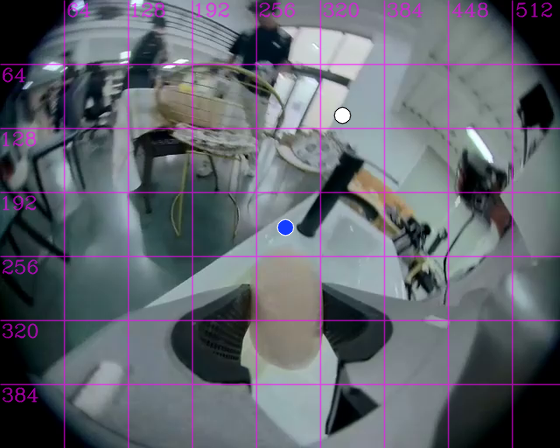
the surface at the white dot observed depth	2.73 m
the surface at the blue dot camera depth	0.27 m
